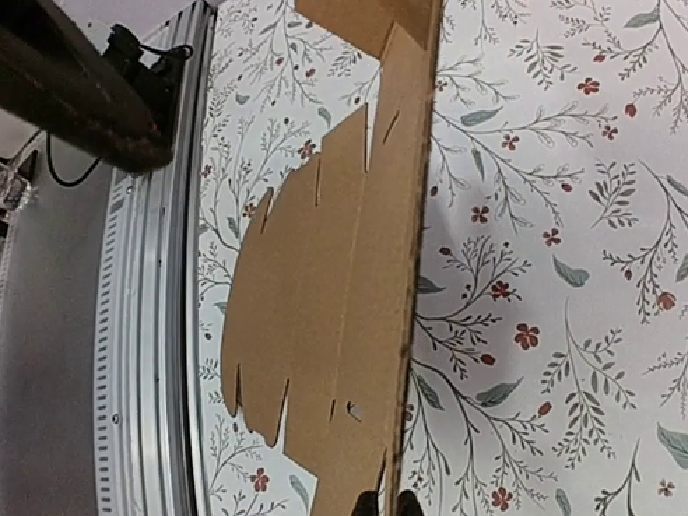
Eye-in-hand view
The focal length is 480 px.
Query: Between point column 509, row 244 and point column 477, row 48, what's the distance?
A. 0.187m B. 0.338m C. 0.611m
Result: A
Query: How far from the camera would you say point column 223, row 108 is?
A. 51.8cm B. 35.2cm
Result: A
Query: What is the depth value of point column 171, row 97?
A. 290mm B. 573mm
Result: B
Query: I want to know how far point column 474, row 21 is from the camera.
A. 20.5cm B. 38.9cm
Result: B
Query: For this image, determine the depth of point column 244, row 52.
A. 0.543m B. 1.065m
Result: A
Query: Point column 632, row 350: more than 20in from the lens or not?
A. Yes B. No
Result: B
